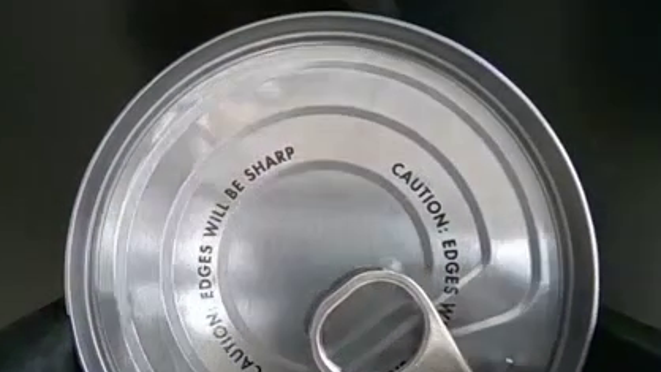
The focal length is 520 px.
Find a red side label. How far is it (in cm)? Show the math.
Location: (249, 204)
Edge pixels: (65, 258), (596, 258)
Size in pixels = 596 - 65 = 531 px
Actual size ≈ 8.4 cm
Distance = focal length × actual size / size in pixels = 520 × 8.4 / 531 = 8.2 cm
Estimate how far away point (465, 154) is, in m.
0.083
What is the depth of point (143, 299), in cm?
8.5
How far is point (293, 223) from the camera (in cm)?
8.5
